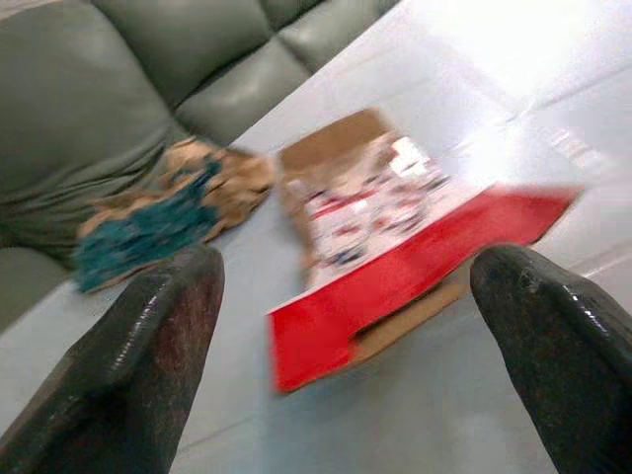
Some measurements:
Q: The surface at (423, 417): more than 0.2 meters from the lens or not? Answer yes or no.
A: No
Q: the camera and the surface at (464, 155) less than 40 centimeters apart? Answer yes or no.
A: Yes
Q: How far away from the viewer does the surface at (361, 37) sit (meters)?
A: 0.506 meters
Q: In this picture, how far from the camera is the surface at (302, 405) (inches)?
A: 5.7 inches
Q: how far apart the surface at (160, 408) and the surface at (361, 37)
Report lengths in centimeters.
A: 52.7 centimeters
